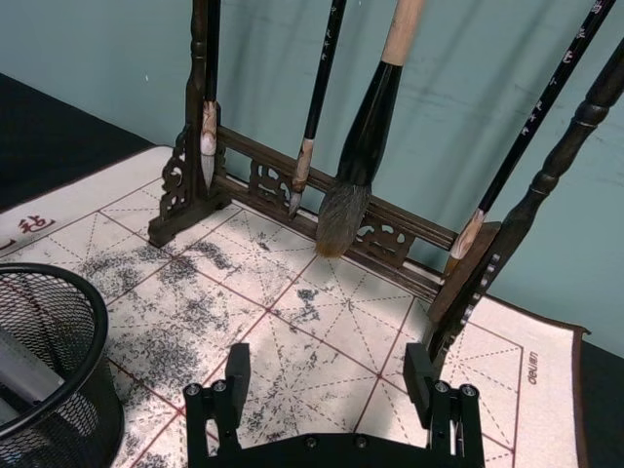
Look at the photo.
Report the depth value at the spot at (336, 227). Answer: About 0.26 m.
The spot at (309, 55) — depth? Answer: About 0.35 m.
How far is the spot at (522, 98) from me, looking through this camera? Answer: About 0.30 m.
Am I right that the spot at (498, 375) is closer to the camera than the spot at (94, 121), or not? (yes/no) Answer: Yes.
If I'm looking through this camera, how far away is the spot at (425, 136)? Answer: About 0.34 m.
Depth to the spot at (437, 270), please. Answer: About 0.36 m.
